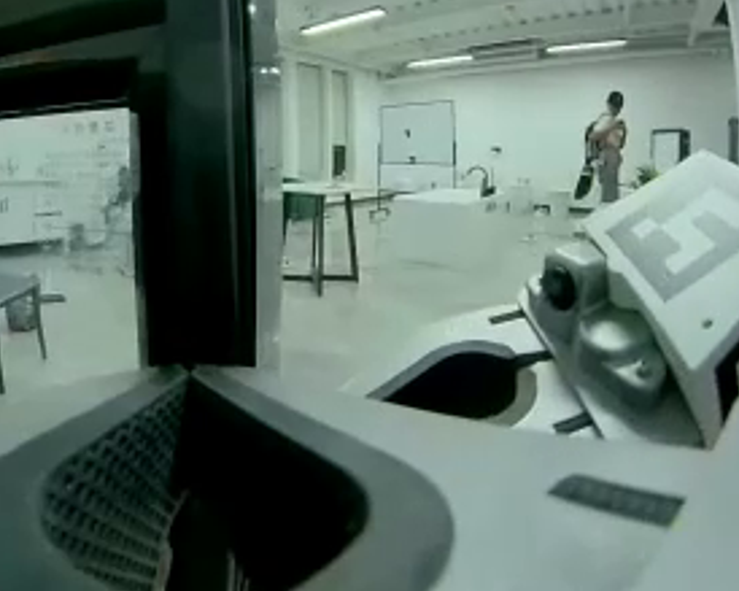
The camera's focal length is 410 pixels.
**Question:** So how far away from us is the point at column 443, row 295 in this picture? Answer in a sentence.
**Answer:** From where the picture was taken, the point at column 443, row 295 is about 3333 mm away.

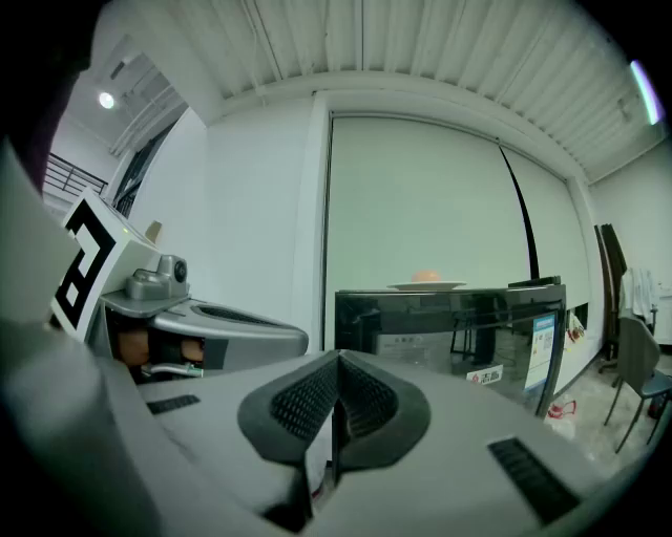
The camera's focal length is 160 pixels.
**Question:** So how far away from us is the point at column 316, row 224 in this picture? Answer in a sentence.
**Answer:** From where the picture was taken, the point at column 316, row 224 is about 799 mm away.

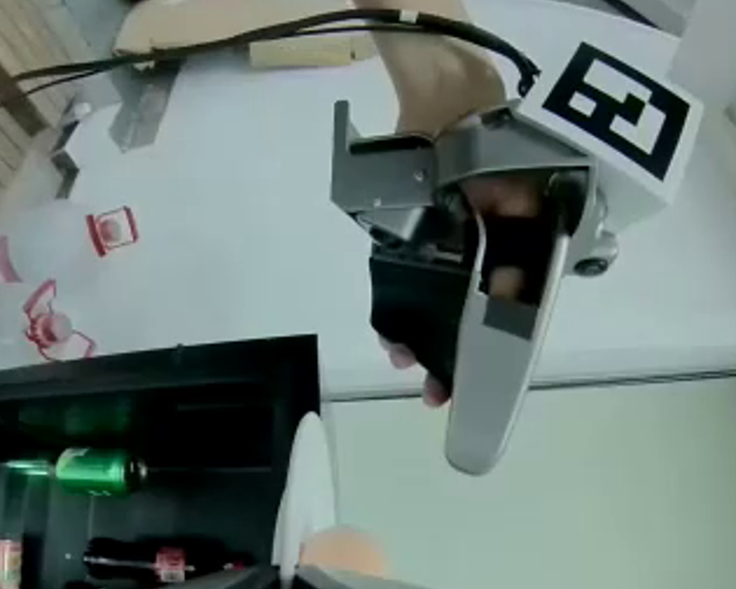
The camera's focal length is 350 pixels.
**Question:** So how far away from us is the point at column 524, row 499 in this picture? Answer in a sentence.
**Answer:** From where the picture was taken, the point at column 524, row 499 is about 800 mm away.

